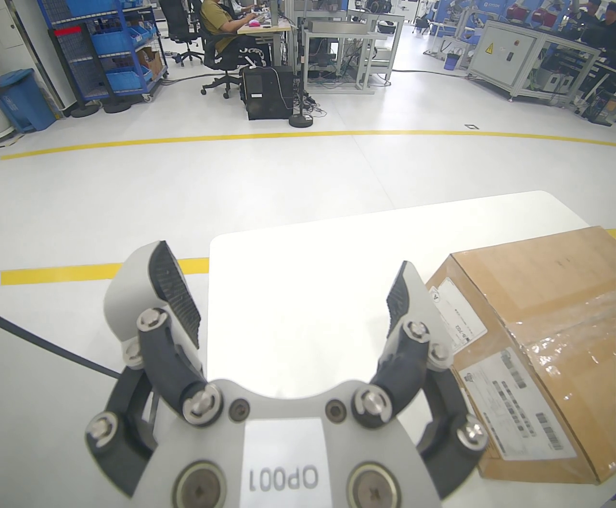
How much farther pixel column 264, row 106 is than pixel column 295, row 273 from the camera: 1.83 meters.
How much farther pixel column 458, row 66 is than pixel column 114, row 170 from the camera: 2.11 meters.
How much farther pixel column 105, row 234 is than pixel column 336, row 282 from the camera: 0.86 meters.
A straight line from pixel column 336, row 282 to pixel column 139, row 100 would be 3.48 meters long.
